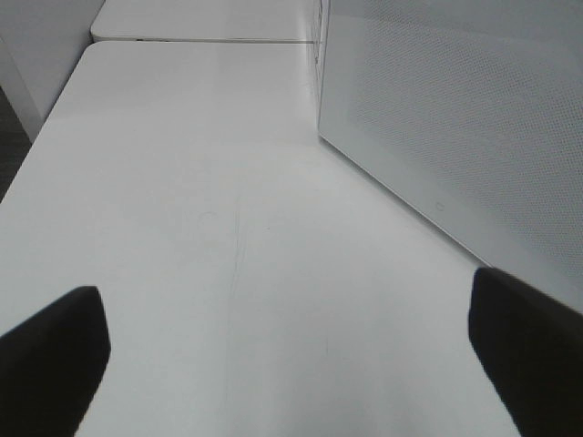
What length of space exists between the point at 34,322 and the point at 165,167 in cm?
44.1

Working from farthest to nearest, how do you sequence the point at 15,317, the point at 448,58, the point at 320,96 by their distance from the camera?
the point at 320,96, the point at 15,317, the point at 448,58

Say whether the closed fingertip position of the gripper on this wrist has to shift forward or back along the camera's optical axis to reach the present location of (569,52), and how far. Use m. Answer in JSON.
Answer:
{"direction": "forward", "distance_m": 0.162}

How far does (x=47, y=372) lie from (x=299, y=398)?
11.42 inches

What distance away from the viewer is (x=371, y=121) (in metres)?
0.46

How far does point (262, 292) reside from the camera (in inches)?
16.33

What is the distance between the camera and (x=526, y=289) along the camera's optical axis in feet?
0.34

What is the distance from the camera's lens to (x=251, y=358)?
1.224 ft

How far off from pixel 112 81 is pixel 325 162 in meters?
0.33

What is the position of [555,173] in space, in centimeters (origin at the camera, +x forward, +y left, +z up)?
(32.9, -19.2, 1.8)

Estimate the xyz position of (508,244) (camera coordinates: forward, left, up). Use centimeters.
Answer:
(39.8, -19.2, -4.0)

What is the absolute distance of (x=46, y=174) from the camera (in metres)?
0.51

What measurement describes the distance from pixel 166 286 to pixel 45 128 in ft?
0.96

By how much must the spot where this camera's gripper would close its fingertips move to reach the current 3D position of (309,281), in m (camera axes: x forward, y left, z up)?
(0.303, -0.018, -0.047)

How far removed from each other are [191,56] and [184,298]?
414 mm

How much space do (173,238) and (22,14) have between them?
327 millimetres

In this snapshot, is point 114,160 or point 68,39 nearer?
point 114,160

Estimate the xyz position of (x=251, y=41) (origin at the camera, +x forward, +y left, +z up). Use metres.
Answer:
(0.719, 0.060, 0.251)

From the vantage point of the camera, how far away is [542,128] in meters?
0.32

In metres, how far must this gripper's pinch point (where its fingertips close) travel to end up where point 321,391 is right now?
0.27

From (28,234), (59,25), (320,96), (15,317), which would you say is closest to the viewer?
(15,317)

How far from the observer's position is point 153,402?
1.143 feet

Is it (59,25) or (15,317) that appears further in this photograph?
(59,25)

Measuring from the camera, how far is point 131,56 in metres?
0.68

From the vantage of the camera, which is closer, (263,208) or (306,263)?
(306,263)

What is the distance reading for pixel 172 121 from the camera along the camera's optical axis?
0.58m

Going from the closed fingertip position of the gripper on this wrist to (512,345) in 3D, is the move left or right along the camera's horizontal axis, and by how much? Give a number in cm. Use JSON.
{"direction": "right", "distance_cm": 5.1}
